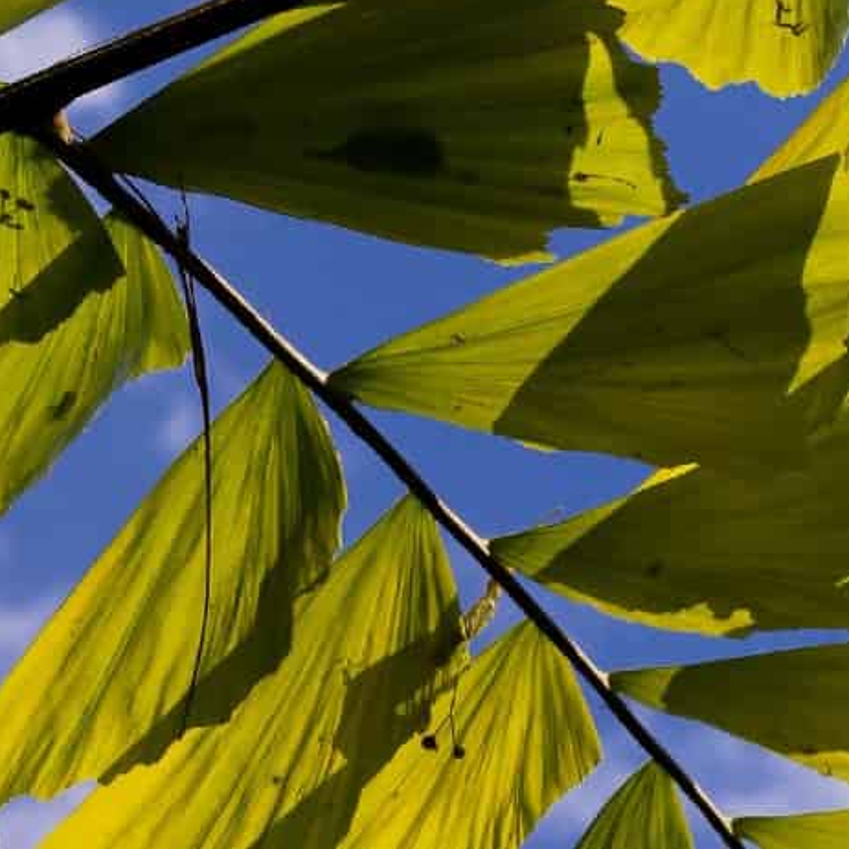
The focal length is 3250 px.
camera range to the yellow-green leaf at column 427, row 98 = 94.5 cm
